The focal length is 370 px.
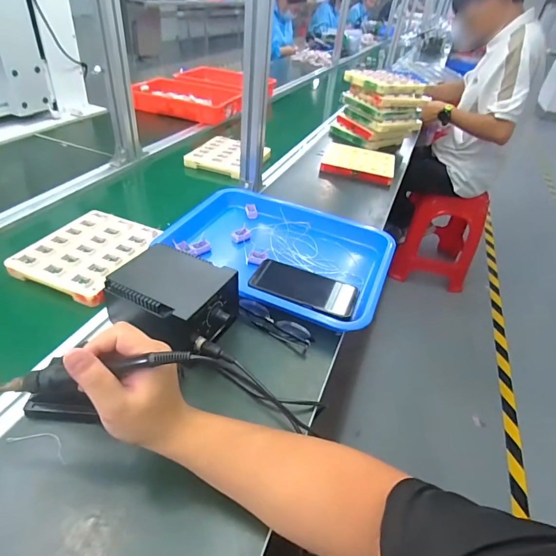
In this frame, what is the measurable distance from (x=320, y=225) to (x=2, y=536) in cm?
65.2

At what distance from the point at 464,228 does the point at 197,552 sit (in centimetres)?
193.7

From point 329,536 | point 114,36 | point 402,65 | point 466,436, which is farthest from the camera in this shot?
point 402,65

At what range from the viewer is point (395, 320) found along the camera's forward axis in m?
1.70

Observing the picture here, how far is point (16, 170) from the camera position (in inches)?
40.63

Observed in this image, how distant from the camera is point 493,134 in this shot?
1.28 meters

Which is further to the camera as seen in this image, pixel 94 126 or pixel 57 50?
pixel 94 126

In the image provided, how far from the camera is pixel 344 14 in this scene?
197.5 cm

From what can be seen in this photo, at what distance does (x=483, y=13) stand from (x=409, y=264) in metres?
1.06

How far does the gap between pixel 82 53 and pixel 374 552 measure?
138.0 cm

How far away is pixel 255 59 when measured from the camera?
0.68 metres

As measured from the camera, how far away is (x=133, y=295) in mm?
467

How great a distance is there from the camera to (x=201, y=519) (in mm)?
370

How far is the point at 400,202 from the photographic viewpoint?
5.881 feet

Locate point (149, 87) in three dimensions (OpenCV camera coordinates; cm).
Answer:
(-45.4, -67.0, 130.4)

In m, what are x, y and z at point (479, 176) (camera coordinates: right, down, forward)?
(0.809, -0.406, 1.486)

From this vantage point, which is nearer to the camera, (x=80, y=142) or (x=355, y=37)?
(x=80, y=142)

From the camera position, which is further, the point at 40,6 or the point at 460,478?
the point at 460,478

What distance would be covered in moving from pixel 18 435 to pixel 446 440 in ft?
4.58

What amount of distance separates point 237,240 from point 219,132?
0.60 meters

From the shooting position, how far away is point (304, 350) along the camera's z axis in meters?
0.53

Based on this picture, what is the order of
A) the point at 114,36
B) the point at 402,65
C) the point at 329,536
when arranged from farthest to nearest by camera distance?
the point at 402,65 > the point at 114,36 > the point at 329,536

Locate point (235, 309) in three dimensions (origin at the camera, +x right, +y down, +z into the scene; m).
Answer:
(-0.062, 0.046, 0.538)
